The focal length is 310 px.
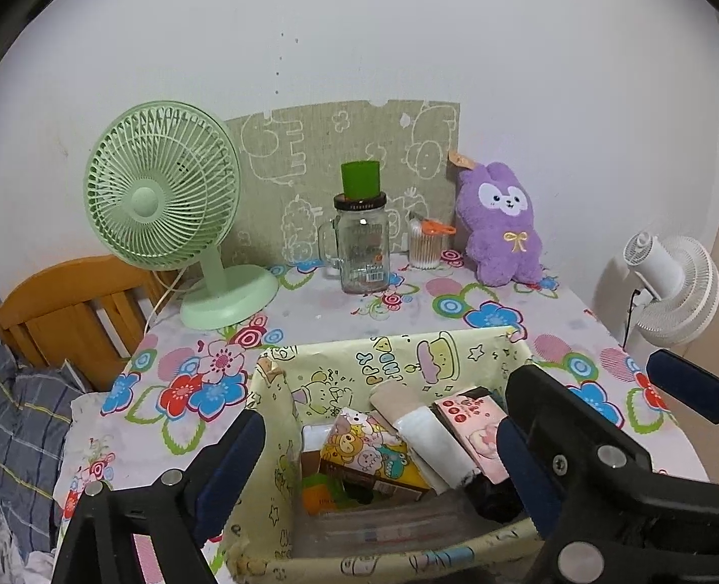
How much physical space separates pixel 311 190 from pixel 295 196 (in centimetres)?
2.9

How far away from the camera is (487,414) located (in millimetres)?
196

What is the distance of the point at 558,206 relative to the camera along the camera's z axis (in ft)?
1.774

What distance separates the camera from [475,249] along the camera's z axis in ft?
1.506

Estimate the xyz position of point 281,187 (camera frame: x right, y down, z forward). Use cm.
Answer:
(-13.6, -18.2, 50.6)

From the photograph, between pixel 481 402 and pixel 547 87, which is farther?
pixel 547 87

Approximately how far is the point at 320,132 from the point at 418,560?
535 mm

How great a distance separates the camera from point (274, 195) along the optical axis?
1.680 feet

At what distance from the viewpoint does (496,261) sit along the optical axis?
434 mm

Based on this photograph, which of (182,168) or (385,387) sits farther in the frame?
(182,168)

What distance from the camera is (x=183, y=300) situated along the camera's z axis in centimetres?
45.5

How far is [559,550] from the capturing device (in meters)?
0.029

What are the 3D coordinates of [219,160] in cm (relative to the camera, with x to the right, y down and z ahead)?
(-15.0, -14.3, 28.9)

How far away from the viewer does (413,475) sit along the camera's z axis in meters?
0.166

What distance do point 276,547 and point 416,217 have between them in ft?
1.619

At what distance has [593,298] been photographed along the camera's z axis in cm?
66.5

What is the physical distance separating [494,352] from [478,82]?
0.469 m

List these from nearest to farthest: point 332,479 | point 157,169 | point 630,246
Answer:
point 332,479
point 157,169
point 630,246

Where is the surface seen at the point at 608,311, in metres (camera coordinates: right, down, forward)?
(0.722, 0.034, 0.693)

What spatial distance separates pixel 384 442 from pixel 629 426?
0.266 meters

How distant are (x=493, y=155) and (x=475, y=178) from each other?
0.085 m

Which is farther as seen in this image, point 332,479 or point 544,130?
point 544,130

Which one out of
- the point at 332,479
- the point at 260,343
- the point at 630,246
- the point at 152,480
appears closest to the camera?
the point at 332,479
